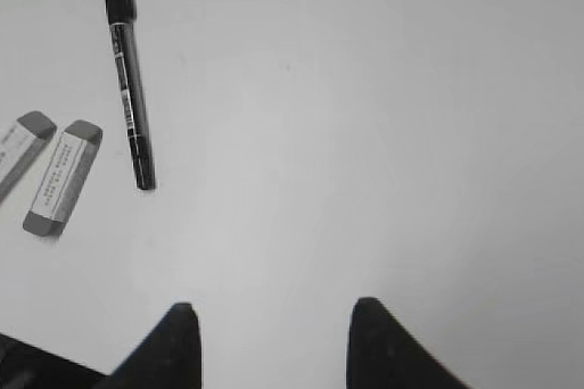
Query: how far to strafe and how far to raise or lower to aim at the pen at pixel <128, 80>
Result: Move 0.073 metres left and 0.023 metres up.
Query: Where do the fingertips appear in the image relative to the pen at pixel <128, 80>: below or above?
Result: In the image, the fingertips are below the pen at pixel <128, 80>.
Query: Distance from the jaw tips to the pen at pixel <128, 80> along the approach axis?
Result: Estimated 0.202 metres.
